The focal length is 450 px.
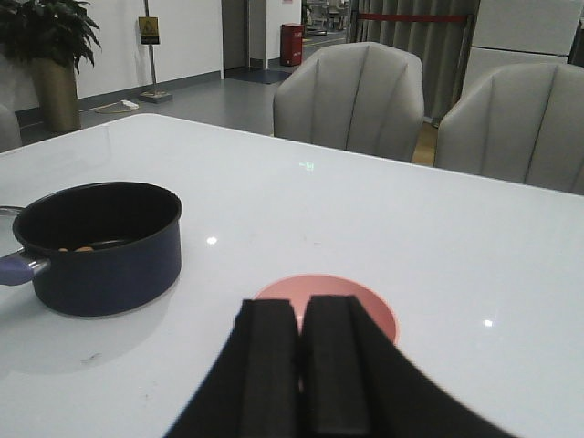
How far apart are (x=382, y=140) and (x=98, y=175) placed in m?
0.85

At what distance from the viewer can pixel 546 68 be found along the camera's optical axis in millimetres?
1195

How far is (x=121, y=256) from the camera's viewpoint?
447 mm

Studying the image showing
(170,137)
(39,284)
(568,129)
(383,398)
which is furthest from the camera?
(568,129)

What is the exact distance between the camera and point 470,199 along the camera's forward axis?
30.76 inches

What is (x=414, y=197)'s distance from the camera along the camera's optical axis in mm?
781

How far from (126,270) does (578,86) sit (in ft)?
3.89

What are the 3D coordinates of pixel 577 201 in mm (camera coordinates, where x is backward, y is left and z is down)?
(-791, -502, -13)

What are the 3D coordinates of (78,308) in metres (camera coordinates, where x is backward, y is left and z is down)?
(-0.466, 0.217, 0.103)

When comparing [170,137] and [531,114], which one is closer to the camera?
[170,137]

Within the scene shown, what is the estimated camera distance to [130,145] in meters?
0.97

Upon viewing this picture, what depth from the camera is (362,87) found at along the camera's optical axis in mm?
1418

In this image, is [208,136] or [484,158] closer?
[208,136]

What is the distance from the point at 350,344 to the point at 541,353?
446 mm

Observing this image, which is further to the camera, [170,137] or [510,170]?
[510,170]

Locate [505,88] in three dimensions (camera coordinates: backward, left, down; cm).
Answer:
(-120.7, -57.4, -32.1)

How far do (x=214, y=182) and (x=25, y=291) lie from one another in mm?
370

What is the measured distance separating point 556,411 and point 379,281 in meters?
0.22

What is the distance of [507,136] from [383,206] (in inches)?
26.37

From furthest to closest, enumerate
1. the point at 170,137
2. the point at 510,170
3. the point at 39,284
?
the point at 510,170, the point at 170,137, the point at 39,284

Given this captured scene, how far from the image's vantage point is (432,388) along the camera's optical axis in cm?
7.7

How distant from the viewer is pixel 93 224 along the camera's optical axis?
0.58 meters

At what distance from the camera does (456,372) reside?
425mm
